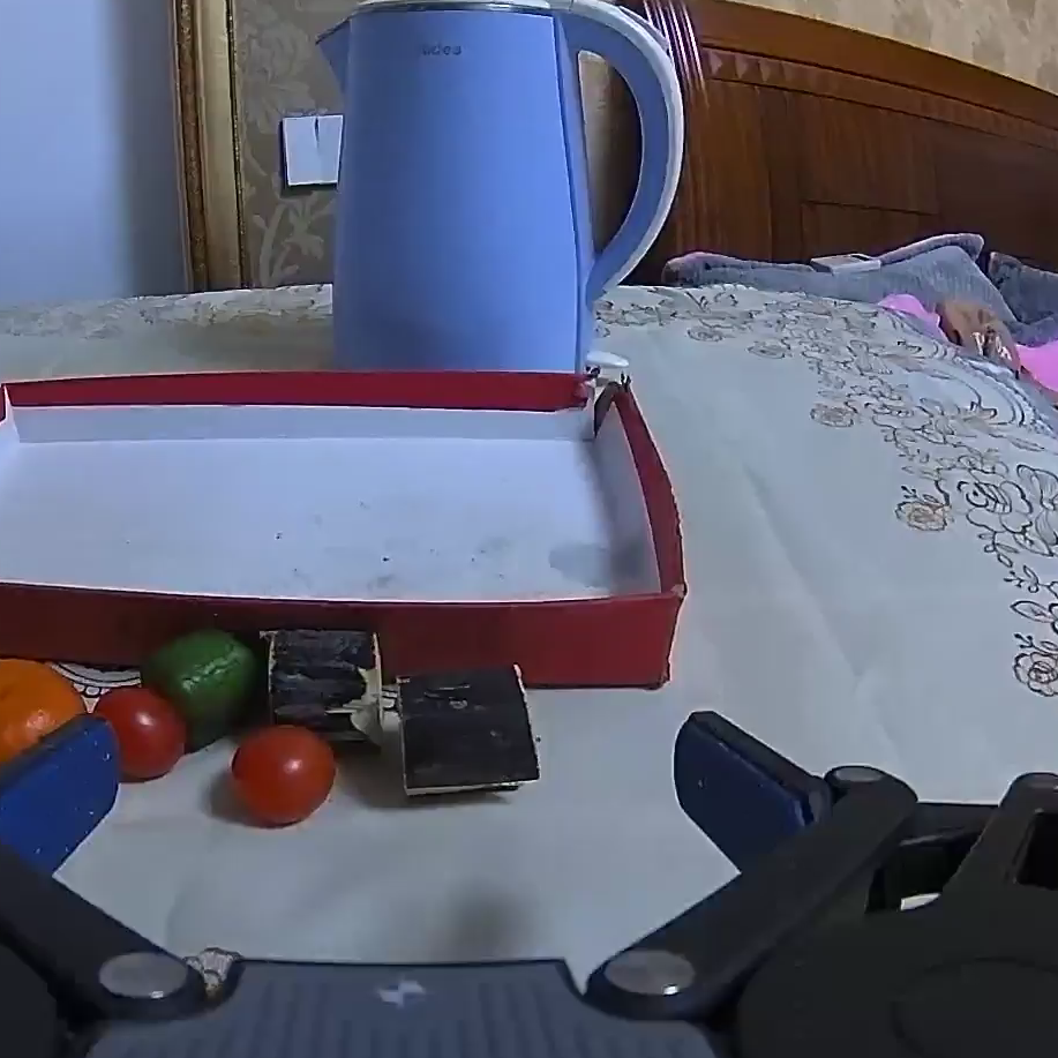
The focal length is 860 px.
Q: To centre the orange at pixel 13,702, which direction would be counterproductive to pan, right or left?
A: Right.
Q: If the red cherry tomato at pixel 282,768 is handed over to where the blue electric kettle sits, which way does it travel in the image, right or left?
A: Right.
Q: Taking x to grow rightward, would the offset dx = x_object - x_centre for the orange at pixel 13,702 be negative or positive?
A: Negative.
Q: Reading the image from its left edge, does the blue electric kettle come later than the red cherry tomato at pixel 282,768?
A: Yes.
